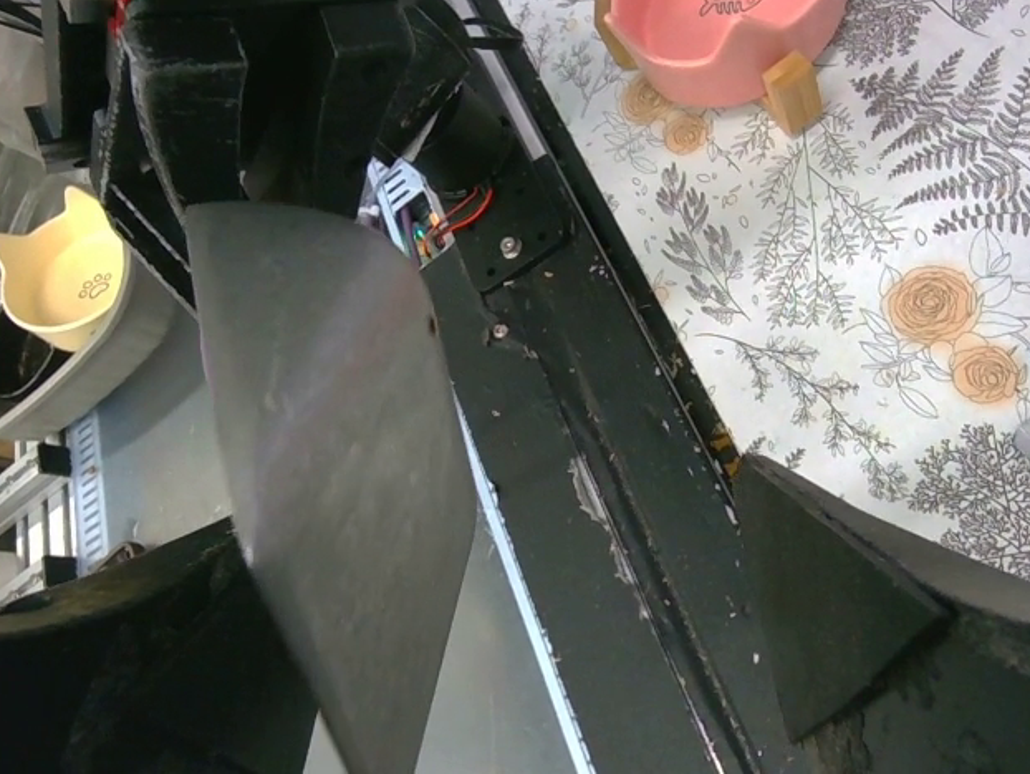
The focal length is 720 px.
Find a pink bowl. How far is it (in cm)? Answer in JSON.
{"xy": [742, 24], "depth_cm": 34.5}
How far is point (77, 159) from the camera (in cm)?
20.1
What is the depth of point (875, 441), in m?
0.337
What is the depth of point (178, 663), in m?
0.078
